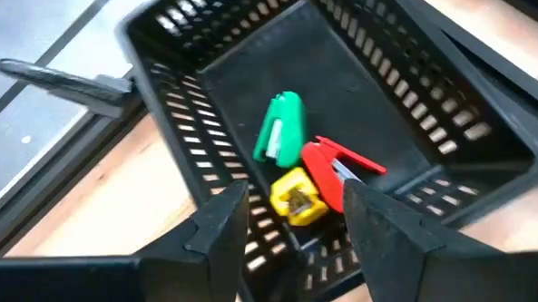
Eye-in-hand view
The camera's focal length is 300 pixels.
Which way must you shift to be aligned with the black basket seen at (357, 76): left or right?
=> right
How far in front of the tool tip does the black basket seen at (357, 76) sit along the gripper's axis, ignoring sideways offset, in millimetres? Roughly is fine. Don't use digits.
=> sixty-nine millimetres
Vertically, in the tool's frame, how far is it from the tool tip's line to the black basket seen at (357, 76), in millimetres? Roughly is fine. Don't use digits.
=> up by thirty-two millimetres
